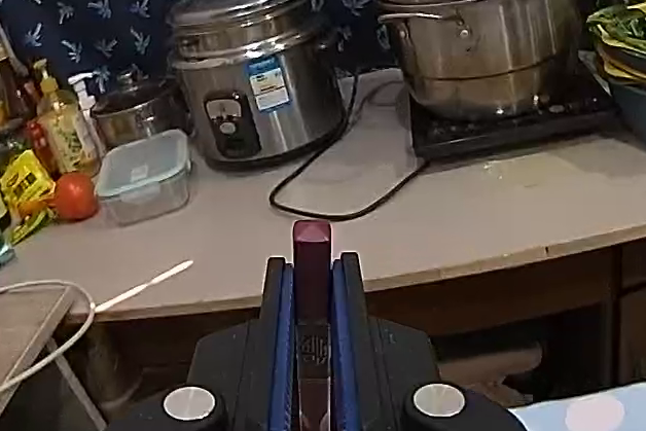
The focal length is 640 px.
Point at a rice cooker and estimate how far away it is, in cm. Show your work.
Position in the image: (250, 40)
Endpoints: (179, 80), (331, 59)
Size in the image = √((331 - 179)² + (80 - 59)²) = 153 px
Physical size ≈ 23.2 cm
Depth = focal length × physical size / size in the image = 640 × 23.2 / 153 = 97.0 cm
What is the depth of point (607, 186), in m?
0.69
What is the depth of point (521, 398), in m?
1.10
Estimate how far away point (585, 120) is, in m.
0.79
